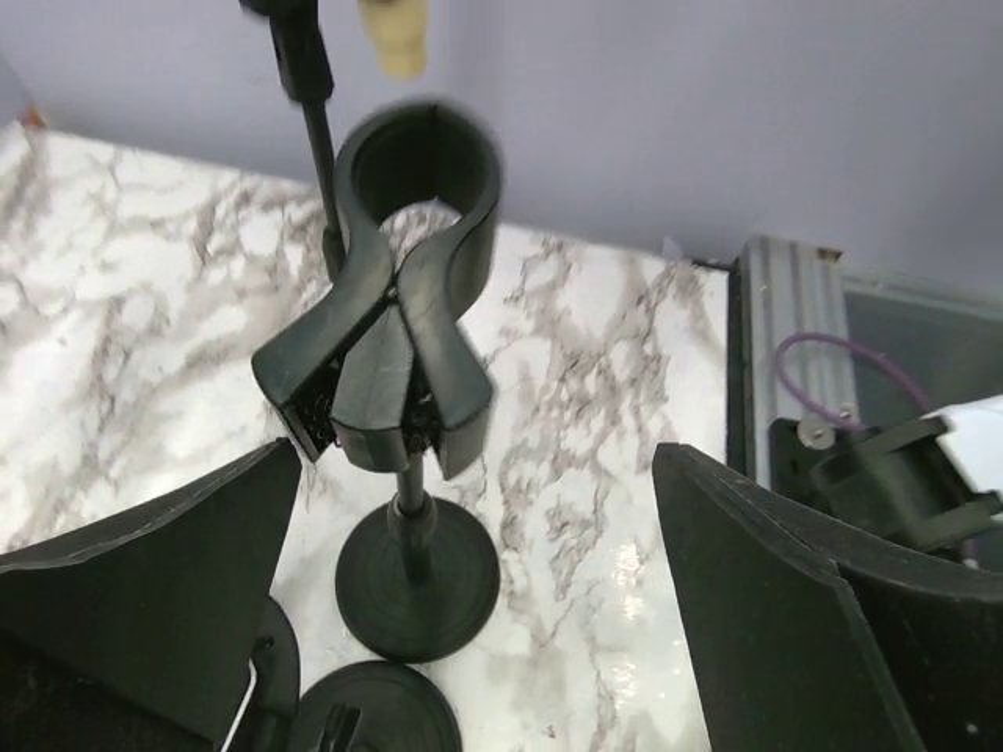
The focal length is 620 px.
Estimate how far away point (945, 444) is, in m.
0.32
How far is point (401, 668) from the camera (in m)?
0.38
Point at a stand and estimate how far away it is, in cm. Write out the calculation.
Pixel: (416, 578)
Endpoints: (366, 644), (468, 513)
Size in the image = √((468 - 366)² + (644 - 513)²) = 166 px
Actual size ≈ 10.6 cm
Depth = focal length · actual size / size in the image = 620 · 10.6 / 166 = 39.6 cm
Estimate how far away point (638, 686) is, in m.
0.40
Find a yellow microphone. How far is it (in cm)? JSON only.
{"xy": [395, 24], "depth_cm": 27.9}
